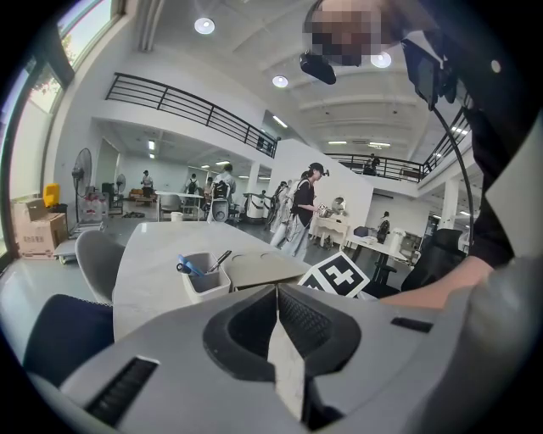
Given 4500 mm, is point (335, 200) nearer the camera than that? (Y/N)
Y.
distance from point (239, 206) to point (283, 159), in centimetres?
Roughly 254.4 cm in a straight line.
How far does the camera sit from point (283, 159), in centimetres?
Approximately 471.2 cm.
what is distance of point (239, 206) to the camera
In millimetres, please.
3902 mm, roughly.
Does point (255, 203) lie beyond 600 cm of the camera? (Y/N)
N.
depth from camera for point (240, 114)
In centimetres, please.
That's 375.5 cm.
